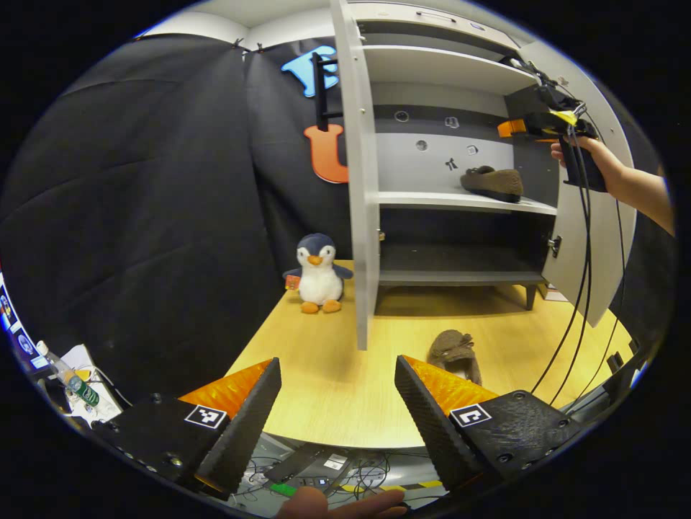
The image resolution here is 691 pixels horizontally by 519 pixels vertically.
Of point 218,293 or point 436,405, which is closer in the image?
point 436,405

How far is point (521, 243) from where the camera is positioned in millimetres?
574

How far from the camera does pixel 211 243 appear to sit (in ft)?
2.174

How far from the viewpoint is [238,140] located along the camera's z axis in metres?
0.679

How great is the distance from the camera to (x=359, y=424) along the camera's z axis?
277mm

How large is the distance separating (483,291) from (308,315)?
0.539 m

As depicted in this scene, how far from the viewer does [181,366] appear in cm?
51.5

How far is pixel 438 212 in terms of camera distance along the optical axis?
26.70 inches

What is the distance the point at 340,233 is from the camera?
948 millimetres

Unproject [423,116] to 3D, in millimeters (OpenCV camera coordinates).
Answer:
(235, -490, 538)

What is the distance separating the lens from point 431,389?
0.096 metres

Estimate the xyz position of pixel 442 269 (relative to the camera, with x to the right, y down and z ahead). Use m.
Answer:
(0.241, 0.027, 0.536)

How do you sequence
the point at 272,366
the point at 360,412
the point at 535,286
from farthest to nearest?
the point at 535,286 > the point at 360,412 > the point at 272,366

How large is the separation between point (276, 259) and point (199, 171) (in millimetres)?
569

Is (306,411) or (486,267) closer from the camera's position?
(306,411)

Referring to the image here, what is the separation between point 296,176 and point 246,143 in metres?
0.260

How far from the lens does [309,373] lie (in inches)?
15.33

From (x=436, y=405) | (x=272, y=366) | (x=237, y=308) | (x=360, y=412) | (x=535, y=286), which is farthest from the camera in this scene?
(x=237, y=308)

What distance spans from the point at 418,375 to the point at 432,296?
0.559m

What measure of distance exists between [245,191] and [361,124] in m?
0.718

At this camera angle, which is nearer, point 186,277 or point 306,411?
point 306,411

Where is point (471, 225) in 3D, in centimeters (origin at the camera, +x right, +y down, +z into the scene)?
(42.0, -12.9, 68.1)

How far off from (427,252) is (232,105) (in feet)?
3.004
